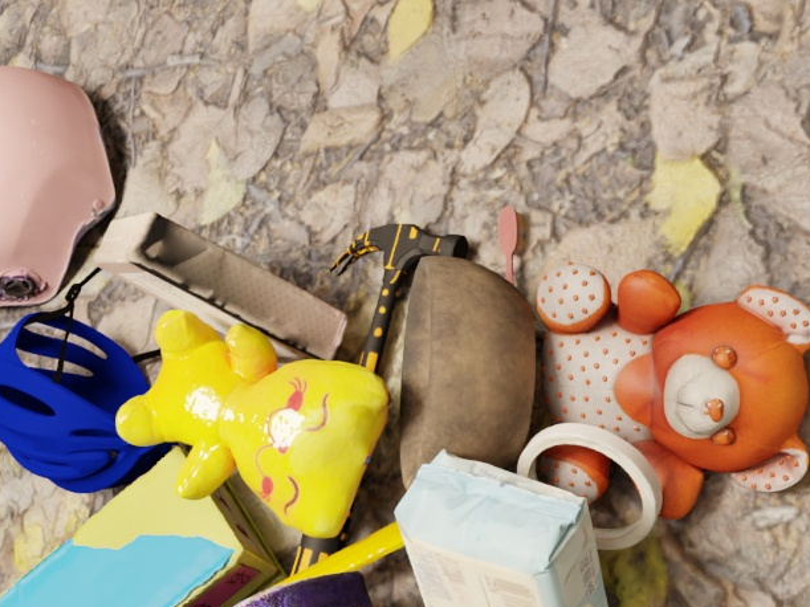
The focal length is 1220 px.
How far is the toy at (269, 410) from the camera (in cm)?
89.9
